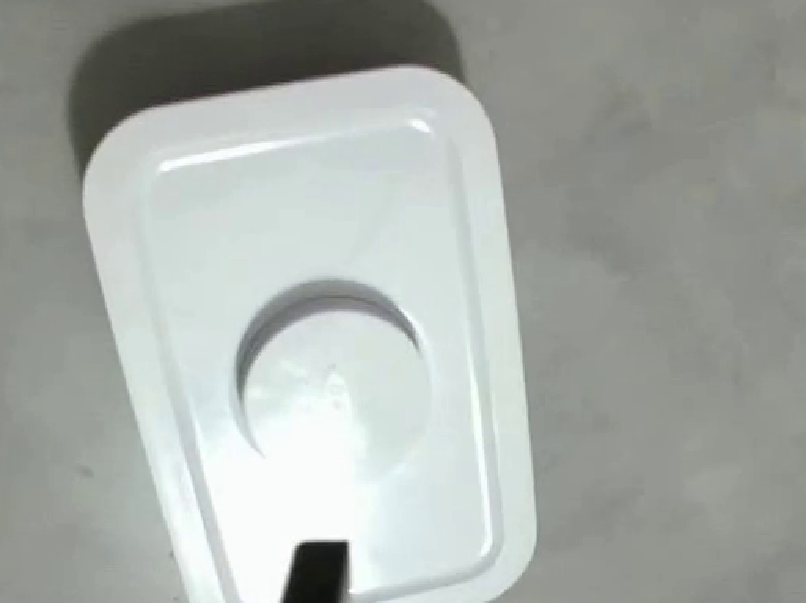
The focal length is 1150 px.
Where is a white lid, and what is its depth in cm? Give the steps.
Pixel: (291, 201)
Opposite edges: (129, 390), (516, 327)
Span in the image = √((516 - 129)² + (390 - 327)²) = 392 px
Real span ≈ 10.2 cm
Depth = focal length · real span / span in the image = 1150 · 10.2 / 392 = 29.9 cm
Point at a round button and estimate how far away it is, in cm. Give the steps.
Pixel: (333, 371)
Opposite edges: (241, 390), (428, 382)
Span in the image = √((428 - 241)² + (390 - 382)²) = 187 px
Real span ≈ 4.8 cm
Depth = focal length · real span / span in the image = 1150 · 4.8 / 187 = 29.5 cm
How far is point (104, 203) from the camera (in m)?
0.276
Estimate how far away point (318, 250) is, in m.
0.291
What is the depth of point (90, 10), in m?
0.286
